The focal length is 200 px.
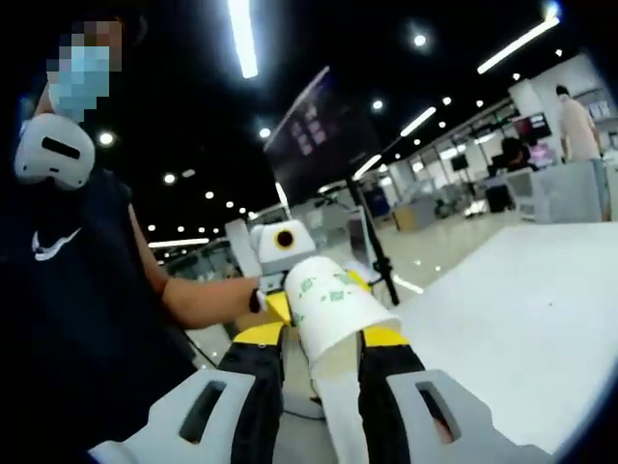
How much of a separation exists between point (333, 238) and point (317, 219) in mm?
839

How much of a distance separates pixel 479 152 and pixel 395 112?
2.933 m

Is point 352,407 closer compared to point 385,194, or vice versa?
point 352,407

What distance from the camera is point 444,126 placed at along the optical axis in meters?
4.541

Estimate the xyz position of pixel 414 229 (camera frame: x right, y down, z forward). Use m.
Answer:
(2.629, -0.150, 5.174)

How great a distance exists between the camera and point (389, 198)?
595.8cm

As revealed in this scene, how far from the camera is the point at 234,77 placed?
152.9cm

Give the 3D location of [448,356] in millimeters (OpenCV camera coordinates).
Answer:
(302, 282, 343)

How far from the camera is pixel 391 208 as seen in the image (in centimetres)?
590.8

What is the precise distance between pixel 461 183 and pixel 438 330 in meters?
5.729

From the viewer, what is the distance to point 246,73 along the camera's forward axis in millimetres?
1276

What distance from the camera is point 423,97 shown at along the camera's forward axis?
304.8 centimetres

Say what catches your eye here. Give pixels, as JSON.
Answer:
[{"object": "dark shirt", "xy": [87, 290]}]

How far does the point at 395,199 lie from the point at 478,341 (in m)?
6.084

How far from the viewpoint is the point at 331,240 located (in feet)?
22.923

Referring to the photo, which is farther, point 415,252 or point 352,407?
point 415,252

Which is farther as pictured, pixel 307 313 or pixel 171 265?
pixel 171 265

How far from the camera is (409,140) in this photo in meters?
5.387
